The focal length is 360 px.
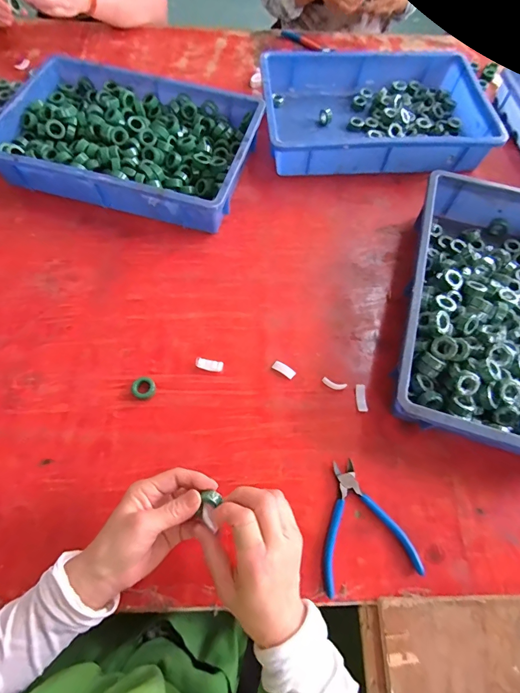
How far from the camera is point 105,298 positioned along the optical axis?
576mm

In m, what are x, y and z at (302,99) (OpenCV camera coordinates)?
(0.094, -0.551, 0.812)

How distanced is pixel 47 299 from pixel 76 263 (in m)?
0.080

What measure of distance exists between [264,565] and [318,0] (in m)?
1.315

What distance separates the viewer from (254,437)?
1.583ft

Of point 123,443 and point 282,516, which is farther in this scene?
point 123,443

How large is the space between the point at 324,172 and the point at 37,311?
1.850 ft

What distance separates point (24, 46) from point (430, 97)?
95.1 cm

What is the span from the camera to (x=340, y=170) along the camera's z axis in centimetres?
69.5

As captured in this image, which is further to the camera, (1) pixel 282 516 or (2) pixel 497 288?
(2) pixel 497 288

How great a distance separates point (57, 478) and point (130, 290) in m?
0.289

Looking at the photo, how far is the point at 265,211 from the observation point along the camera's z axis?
0.681 m

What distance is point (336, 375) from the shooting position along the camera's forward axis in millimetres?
529

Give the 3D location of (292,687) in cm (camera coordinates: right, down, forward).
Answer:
(2.6, 27.8, 28.9)

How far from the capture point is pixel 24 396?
499 mm

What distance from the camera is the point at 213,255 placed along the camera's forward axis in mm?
629

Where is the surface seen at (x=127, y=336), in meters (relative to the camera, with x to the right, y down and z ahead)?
(-0.200, -0.014, 0.546)

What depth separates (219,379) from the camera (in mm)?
524

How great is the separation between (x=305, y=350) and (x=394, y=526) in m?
0.260

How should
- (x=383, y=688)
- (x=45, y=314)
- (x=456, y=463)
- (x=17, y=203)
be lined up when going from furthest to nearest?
(x=17, y=203) → (x=45, y=314) → (x=456, y=463) → (x=383, y=688)

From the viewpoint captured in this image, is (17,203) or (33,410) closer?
(33,410)

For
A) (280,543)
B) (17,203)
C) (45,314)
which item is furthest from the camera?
(17,203)

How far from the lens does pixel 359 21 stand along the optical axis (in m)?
1.025
